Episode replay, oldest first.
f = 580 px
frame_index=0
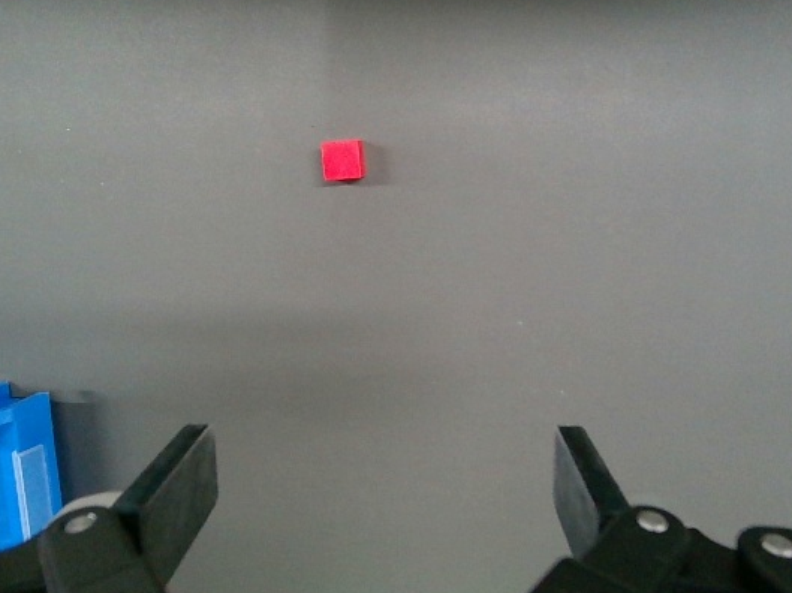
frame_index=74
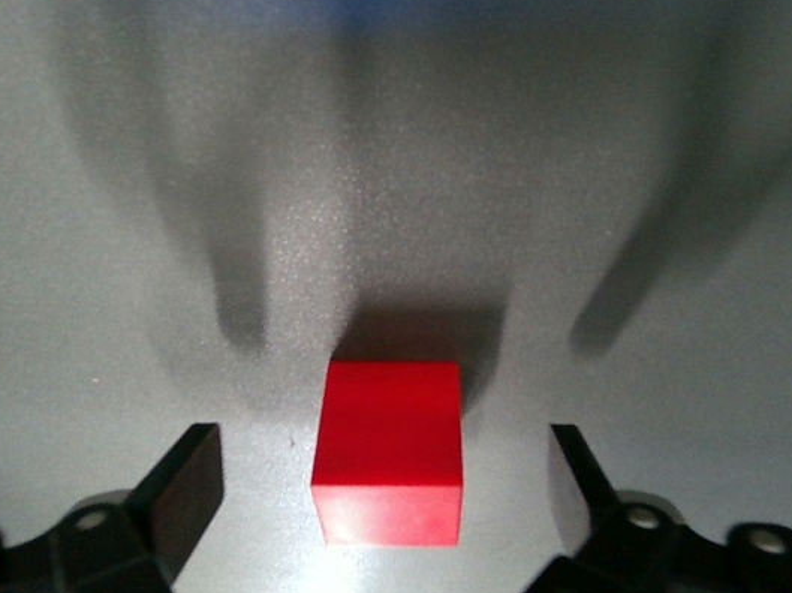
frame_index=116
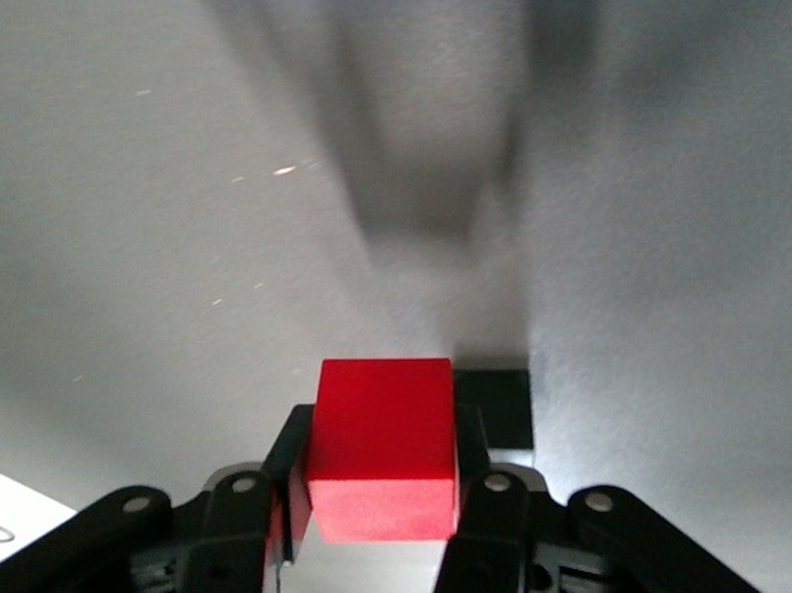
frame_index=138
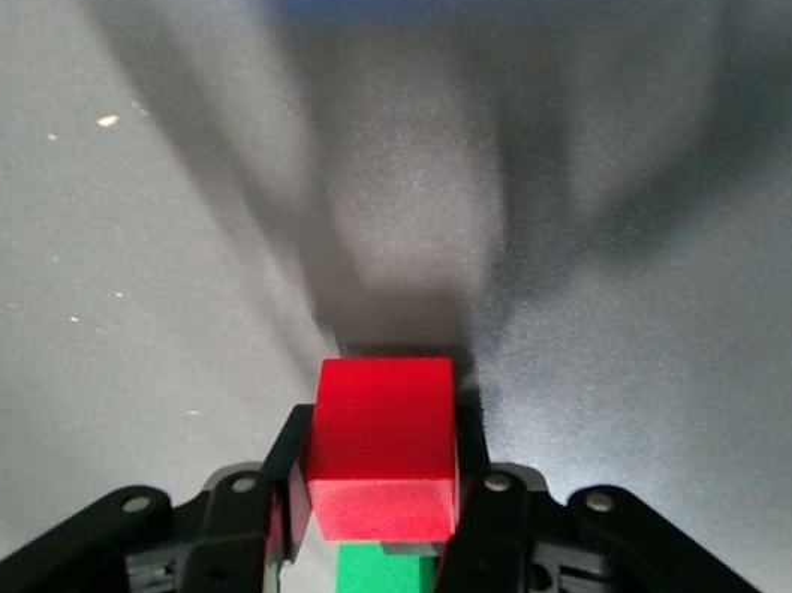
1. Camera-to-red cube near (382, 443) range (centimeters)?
13.5
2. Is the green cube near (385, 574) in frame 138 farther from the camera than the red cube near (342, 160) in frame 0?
no
